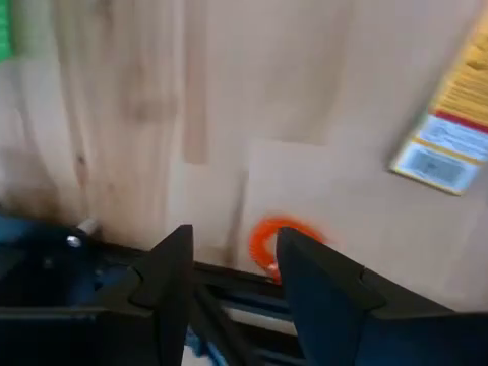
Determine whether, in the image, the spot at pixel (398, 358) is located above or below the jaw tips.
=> below
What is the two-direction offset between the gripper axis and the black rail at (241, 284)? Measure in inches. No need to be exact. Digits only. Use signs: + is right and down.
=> 1, 4
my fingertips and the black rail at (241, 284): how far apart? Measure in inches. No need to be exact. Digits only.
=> 6
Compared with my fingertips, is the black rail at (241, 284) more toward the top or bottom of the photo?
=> bottom
